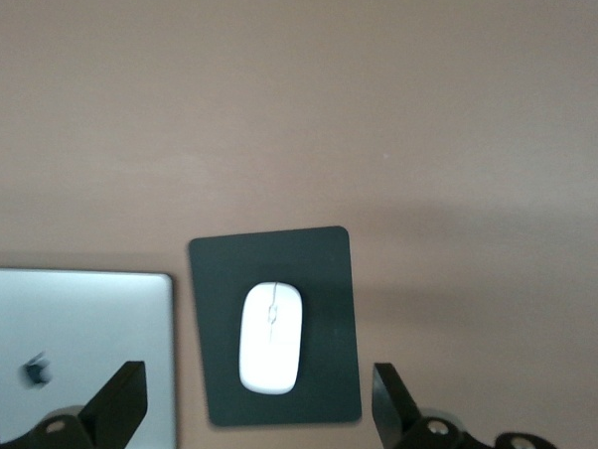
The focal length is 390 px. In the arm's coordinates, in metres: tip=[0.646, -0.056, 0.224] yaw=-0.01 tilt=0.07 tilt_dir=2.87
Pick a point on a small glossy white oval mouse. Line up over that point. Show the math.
Small glossy white oval mouse: pixel (272, 308)
Going straight down, the gripper lands at: (287, 287)
Offset right in the image ≈ -0.014 m
Offset up in the image ≈ -0.019 m
Image right, in the arm's axes = (cos(yaw), sin(yaw)) = (cos(-0.01), sin(-0.01)) = (1.000, -0.010)
Image up, in the arm's axes = (-sin(yaw), cos(yaw)) = (0.010, 1.000)
Move = offset right × image right + offset up × image up = -0.014 × (1.000, -0.010) + (-0.019) × (0.010, 1.000) = (-0.014, -0.019) m
Goal = tip + move = (0.646, -0.056) + (-0.014, -0.019) = (0.632, -0.075) m
Distance to move = √((-0.014)² + (-0.019)²) = 0.024 m
Lined up before moving (within 0.02 m)? 0.024 ≥ 0.02, so no
